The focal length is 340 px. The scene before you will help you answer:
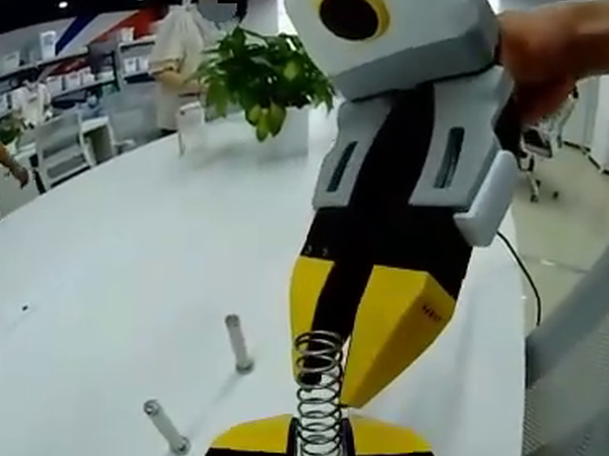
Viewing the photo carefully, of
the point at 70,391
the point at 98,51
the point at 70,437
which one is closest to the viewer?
the point at 70,437

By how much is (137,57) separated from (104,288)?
18.608 ft

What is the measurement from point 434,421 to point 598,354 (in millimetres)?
155

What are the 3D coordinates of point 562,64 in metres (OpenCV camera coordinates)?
(0.132, -0.091, 0.127)

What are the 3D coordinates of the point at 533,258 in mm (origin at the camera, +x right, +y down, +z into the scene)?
(1352, 154, 1701)

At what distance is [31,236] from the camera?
1.882 ft

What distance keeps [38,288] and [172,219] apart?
259mm

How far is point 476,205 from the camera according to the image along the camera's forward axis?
9.3 cm

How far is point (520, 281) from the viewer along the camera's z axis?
0.352m

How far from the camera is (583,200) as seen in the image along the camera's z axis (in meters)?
2.434

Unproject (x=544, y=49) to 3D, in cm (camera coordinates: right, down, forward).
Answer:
(11.6, -9.3, 12.2)

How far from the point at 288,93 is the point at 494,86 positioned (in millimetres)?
673

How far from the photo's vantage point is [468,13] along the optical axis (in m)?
0.091

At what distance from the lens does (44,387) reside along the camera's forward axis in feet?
0.809

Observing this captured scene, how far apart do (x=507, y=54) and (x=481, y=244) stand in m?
0.099

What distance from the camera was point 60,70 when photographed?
388.1 centimetres

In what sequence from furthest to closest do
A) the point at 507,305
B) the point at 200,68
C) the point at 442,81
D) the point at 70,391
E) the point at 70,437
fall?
the point at 200,68
the point at 507,305
the point at 70,391
the point at 70,437
the point at 442,81

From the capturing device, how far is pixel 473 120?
10.4 cm

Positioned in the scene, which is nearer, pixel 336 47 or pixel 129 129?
pixel 336 47

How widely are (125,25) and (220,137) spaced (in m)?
5.602

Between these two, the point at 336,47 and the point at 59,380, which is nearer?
the point at 336,47

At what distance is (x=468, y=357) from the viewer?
0.870 feet

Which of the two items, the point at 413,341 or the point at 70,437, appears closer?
the point at 413,341
